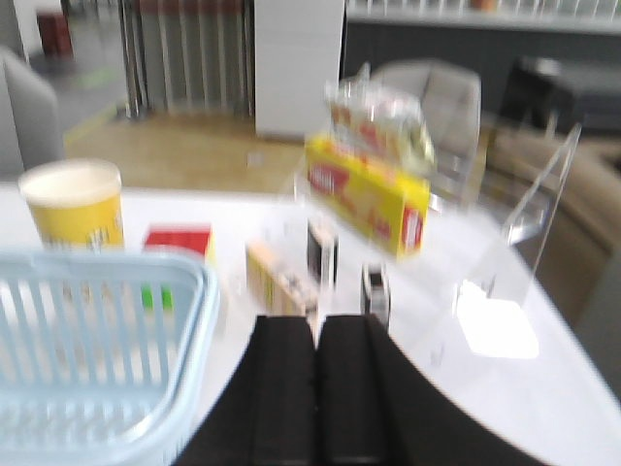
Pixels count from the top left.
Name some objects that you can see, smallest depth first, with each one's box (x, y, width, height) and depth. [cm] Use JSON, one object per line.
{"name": "green object", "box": [142, 285, 31, 27], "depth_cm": 47.7}
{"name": "small black and white box", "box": [361, 264, 30, 64], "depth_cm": 49.7}
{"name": "light blue plastic basket", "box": [0, 252, 219, 214], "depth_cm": 50.7}
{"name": "yellow and red box", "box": [306, 135, 124, 121], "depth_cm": 52.0}
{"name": "plastic snack bag", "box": [326, 67, 110, 110], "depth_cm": 53.5}
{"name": "yellow and white cup", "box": [18, 159, 105, 91], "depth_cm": 56.4}
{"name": "small black and white box", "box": [307, 220, 31, 67], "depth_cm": 56.6}
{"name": "red box", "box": [145, 226, 67, 31], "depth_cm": 66.3}

